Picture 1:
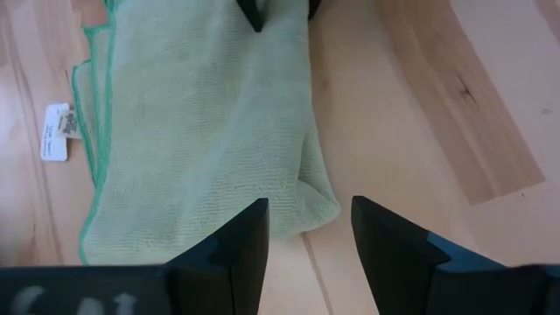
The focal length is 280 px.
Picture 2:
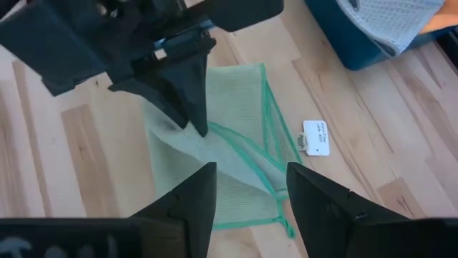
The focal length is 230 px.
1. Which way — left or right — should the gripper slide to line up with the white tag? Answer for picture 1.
left
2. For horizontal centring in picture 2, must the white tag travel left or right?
left
